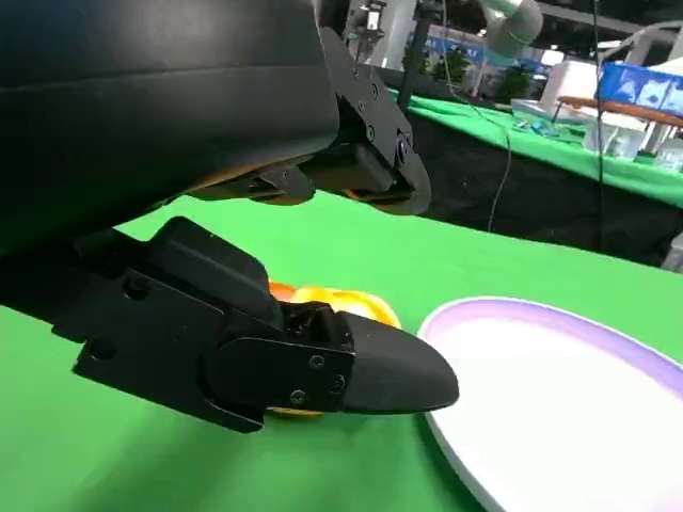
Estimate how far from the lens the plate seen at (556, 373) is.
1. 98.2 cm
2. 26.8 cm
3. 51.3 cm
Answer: 2
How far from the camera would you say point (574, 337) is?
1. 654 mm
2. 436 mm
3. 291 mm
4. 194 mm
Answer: 3
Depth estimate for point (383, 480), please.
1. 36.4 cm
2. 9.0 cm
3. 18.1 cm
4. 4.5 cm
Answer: 3
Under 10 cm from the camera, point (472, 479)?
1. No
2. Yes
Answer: 1
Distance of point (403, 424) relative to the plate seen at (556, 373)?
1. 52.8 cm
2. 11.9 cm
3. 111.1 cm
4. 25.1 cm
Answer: 2
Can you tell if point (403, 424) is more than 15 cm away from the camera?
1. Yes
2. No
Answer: 1
